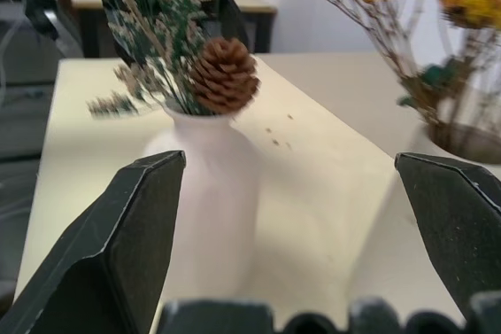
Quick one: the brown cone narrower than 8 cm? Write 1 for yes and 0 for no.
1
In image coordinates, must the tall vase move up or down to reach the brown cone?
up
